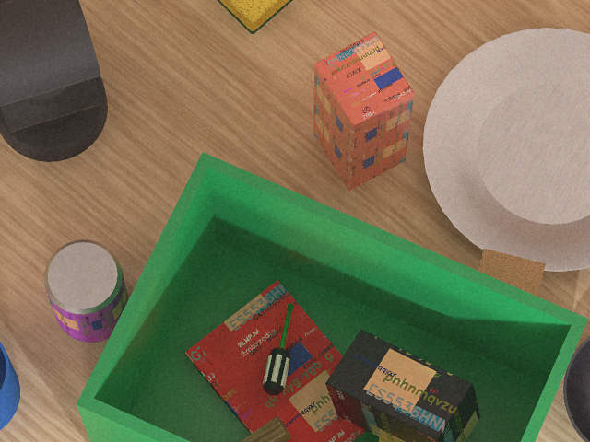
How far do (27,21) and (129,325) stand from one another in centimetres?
28.4

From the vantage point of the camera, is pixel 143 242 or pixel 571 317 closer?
pixel 571 317

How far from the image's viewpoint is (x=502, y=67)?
2363 millimetres

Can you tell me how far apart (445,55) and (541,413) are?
487mm

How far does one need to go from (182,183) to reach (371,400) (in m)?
0.33

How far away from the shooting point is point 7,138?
91.47 inches

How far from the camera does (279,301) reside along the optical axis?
7.489 ft

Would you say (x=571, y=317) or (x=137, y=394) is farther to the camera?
(x=137, y=394)

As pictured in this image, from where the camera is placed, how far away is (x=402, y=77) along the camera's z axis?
2.17 meters

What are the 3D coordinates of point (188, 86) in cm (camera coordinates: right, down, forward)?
(-10.9, -13.8, 237.1)

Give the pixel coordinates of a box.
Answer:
(361,110)

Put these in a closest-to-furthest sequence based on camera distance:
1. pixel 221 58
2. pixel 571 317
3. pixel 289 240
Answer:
pixel 571 317 < pixel 289 240 < pixel 221 58

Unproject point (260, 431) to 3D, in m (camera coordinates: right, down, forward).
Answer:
(-0.033, 0.203, 2.232)

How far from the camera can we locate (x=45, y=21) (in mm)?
2029

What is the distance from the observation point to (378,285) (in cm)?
221.4

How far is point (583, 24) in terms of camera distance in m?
2.39

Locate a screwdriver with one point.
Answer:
(278,360)

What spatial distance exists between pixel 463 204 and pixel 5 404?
19.49 inches

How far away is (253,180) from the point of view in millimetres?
2106
